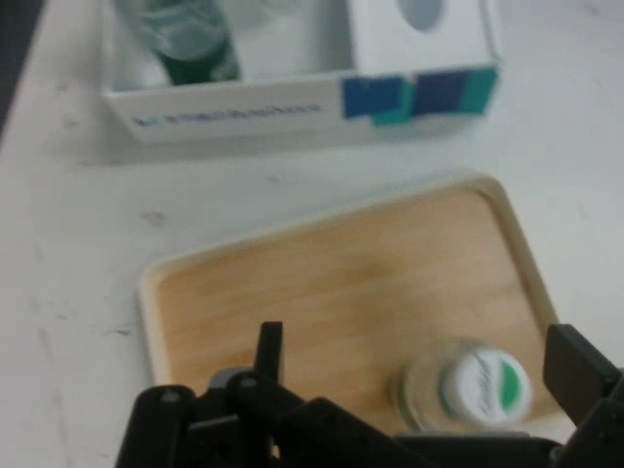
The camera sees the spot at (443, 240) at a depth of 472 mm.
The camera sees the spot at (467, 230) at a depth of 473 mm.
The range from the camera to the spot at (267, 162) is 503 mm.
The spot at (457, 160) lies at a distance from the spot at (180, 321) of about 261 mm.
